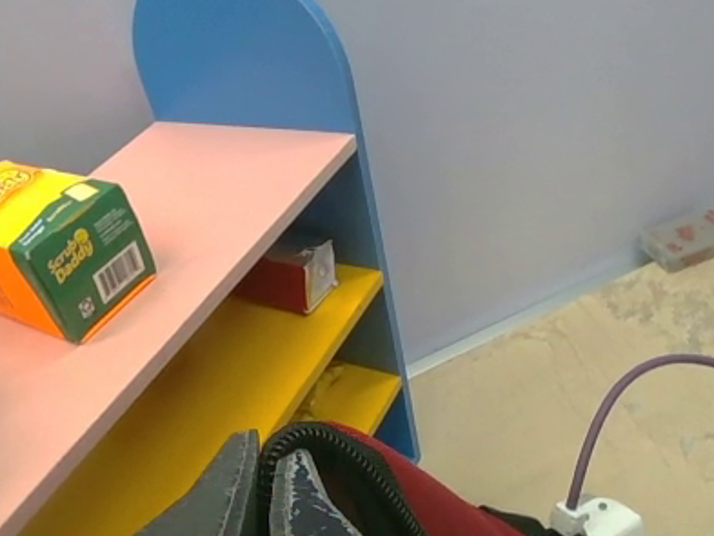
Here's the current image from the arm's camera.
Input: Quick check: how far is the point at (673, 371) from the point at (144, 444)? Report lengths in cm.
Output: 61.2 cm
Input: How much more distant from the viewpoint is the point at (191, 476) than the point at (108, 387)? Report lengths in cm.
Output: 10.8 cm
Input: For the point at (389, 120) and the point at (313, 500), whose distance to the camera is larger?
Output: the point at (389, 120)
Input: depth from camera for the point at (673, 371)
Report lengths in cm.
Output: 82.6 cm
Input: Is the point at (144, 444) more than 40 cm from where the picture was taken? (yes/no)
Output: yes
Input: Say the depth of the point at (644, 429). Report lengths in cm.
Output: 77.0 cm
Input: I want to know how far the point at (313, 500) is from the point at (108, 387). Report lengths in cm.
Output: 29.2 cm
